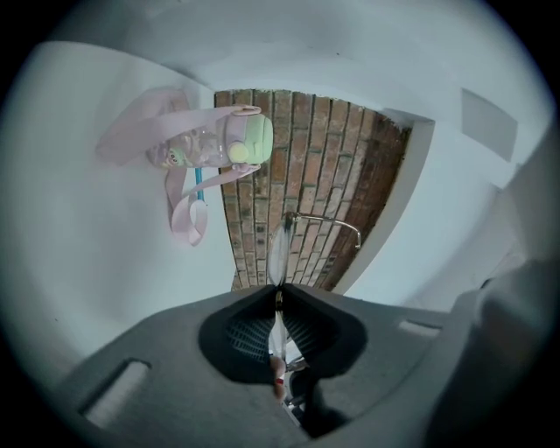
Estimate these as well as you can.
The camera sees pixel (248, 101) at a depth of 30.8 centimeters.
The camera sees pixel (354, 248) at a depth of 71.6 centimeters.
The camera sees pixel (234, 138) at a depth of 13.2 centimeters.
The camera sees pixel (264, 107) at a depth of 32.1 centimeters.
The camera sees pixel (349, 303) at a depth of 6.3 centimeters.
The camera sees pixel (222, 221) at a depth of 50.3 centimeters.
